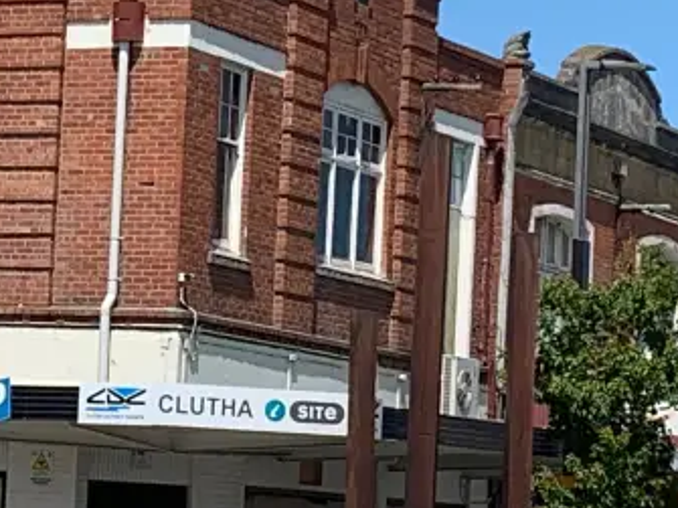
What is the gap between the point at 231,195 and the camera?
1274 inches

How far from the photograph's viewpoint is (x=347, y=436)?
96.3 ft

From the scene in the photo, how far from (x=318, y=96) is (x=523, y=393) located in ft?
17.3

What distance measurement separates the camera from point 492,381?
3763cm

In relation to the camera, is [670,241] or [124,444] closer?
[124,444]

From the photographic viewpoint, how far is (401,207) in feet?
115

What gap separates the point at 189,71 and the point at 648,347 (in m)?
7.87

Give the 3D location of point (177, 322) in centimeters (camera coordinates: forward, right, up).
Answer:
(3073, -193, -82)

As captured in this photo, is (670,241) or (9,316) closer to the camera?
(9,316)

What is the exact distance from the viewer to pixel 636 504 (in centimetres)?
3425

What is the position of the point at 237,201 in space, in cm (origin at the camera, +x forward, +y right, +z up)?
(3230, -127, 66)

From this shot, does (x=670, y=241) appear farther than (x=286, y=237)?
Yes

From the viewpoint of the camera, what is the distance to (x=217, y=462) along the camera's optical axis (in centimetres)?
3299

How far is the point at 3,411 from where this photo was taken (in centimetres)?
2667

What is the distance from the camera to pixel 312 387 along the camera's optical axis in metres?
33.4

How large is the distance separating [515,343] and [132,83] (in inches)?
220

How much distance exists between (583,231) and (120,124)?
6.77 meters

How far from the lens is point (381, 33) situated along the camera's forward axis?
34901 mm

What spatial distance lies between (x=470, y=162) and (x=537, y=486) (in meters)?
5.11

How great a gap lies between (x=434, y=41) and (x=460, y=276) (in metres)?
3.48

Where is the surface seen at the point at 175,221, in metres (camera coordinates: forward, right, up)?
(30.83, -1.96, 0.39)
